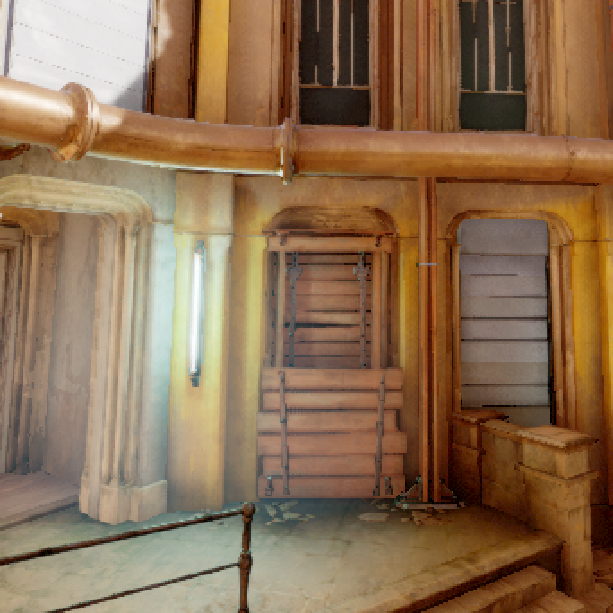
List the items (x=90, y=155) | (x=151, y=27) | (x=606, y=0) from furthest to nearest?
(x=606, y=0) > (x=151, y=27) > (x=90, y=155)

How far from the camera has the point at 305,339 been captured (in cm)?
738

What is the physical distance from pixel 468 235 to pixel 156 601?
5106 millimetres

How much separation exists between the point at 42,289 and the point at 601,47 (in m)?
8.31

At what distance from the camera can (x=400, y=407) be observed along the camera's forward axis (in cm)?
723

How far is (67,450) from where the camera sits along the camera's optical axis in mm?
7970

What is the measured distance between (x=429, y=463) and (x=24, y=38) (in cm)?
645

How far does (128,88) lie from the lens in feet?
20.5

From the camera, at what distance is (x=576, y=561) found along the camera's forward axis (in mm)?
6261

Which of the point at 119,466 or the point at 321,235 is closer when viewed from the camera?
the point at 119,466

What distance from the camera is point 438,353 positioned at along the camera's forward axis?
724cm

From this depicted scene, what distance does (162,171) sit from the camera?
6666 millimetres

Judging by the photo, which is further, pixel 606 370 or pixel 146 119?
pixel 606 370

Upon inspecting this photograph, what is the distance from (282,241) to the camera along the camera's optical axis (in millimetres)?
7015

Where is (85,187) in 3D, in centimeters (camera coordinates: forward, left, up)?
(606, 233, 130)

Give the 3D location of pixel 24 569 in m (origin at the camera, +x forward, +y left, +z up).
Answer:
(5.81, 2.51, -2.27)

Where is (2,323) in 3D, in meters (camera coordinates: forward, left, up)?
(8.16, 4.09, -0.14)

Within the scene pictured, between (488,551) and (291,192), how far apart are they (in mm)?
4382

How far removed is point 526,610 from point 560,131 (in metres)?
5.43

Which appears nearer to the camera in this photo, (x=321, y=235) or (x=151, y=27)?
(x=151, y=27)

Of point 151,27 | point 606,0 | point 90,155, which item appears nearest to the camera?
point 90,155

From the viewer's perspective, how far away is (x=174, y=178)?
22.4ft

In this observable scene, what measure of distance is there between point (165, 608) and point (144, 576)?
0.59 meters
